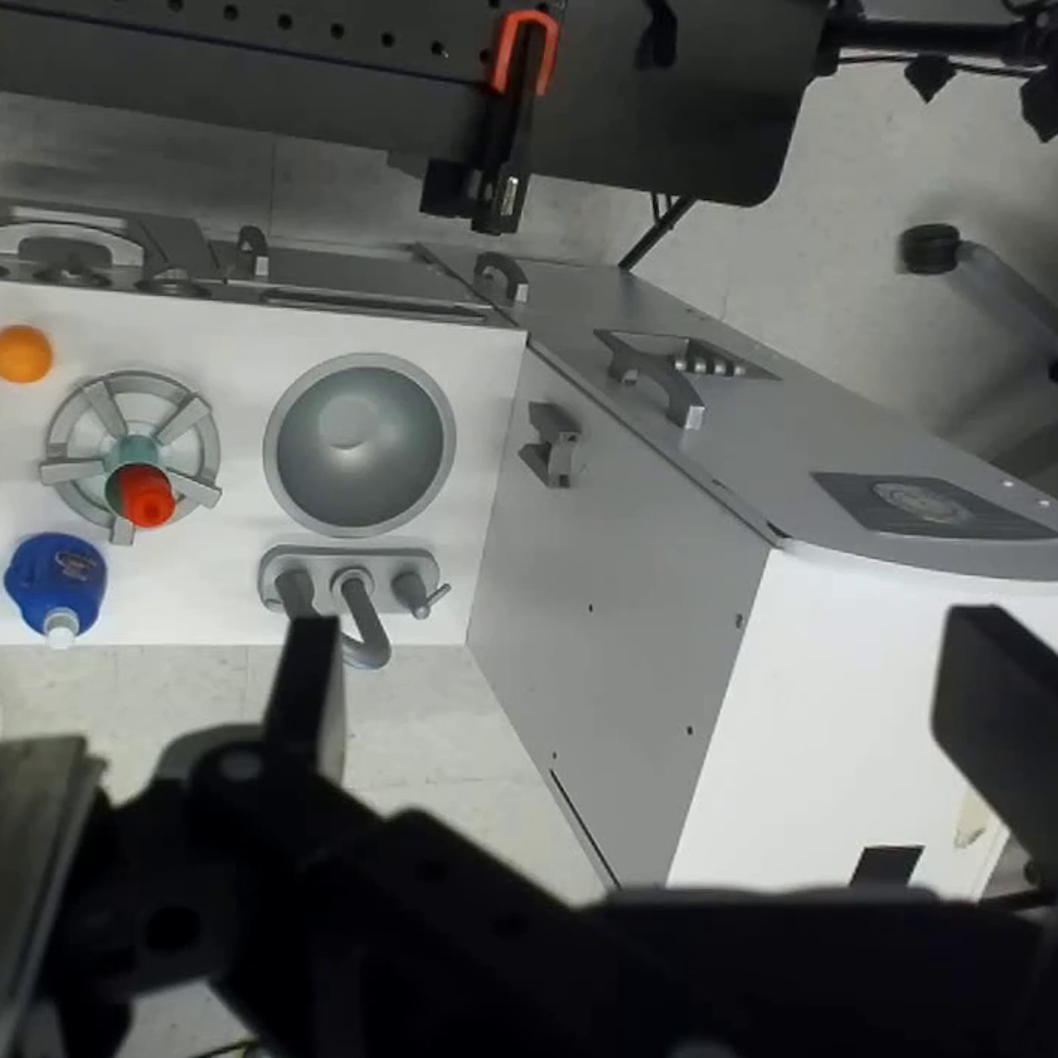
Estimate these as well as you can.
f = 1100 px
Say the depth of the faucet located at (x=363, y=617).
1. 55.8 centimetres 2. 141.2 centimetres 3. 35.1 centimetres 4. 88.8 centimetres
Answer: 4.
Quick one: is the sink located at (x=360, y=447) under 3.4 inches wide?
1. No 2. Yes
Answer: 1.
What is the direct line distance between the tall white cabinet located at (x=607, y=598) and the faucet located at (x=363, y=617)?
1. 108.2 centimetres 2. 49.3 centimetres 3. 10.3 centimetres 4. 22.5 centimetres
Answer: 4.
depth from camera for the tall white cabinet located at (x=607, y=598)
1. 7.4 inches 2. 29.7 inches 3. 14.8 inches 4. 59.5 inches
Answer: 2.
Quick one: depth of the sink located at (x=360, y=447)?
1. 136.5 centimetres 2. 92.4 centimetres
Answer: 2.
